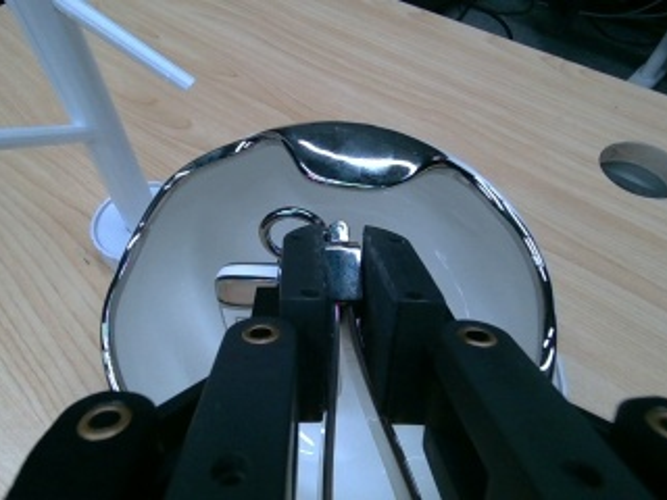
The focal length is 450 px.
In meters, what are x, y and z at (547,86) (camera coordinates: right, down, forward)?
(0.156, -0.120, 0.341)

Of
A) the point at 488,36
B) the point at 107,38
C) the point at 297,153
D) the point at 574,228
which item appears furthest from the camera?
the point at 488,36

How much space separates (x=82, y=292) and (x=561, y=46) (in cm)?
166.1

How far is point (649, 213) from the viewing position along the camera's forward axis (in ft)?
0.892

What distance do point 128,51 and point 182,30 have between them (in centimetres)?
27.0

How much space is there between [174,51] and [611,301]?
361mm

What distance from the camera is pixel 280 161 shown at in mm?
137

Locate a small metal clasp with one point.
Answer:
[340,255]

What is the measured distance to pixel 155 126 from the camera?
316 millimetres

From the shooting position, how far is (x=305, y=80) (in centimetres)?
34.7

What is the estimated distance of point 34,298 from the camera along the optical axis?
0.234 metres

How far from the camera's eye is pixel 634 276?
0.812 feet

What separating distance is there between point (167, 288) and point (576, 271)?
0.683ft

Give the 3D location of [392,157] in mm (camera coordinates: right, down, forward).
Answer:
(16, -26, 128)

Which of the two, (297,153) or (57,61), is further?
(57,61)

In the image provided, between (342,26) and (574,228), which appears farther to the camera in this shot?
(342,26)

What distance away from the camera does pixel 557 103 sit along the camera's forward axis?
1.085ft

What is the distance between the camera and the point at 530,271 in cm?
13.0
